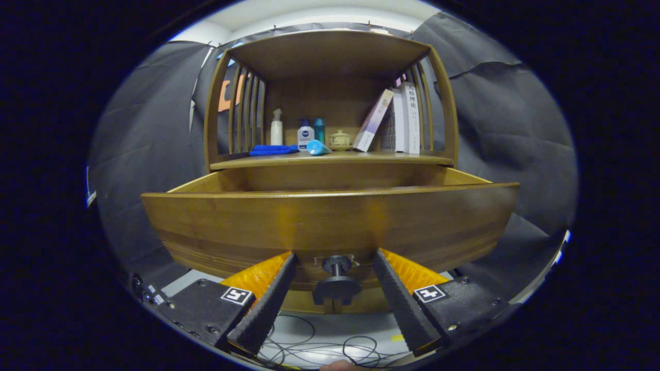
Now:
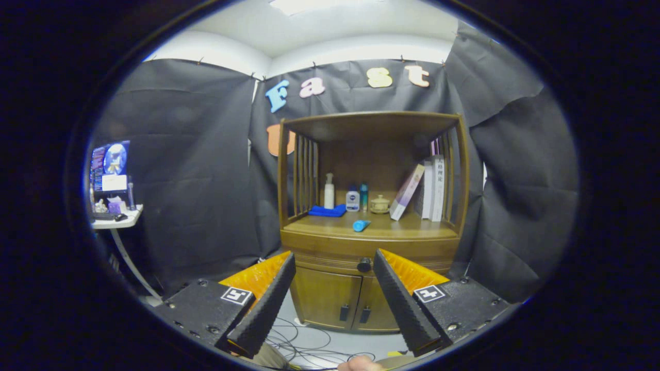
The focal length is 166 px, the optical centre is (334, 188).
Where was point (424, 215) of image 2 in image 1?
[397, 148]
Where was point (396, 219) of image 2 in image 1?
[363, 150]
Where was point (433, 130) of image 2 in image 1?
[401, 60]
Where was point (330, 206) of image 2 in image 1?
[277, 144]
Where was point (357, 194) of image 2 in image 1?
[310, 129]
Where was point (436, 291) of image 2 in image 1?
on the gripper
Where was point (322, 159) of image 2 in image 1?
[268, 99]
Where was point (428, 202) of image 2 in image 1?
[401, 132]
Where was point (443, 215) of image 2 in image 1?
[422, 146]
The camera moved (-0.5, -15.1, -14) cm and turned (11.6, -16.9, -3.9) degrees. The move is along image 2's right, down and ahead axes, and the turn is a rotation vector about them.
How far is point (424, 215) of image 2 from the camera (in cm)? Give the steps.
Same point in image 1: (397, 148)
Lens distortion: too large to triangulate
Depth by eye ~ 55.0 cm
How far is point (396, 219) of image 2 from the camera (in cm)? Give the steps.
Same point in image 1: (363, 150)
Lens distortion: too large to triangulate
Depth by eye ~ 56.6 cm
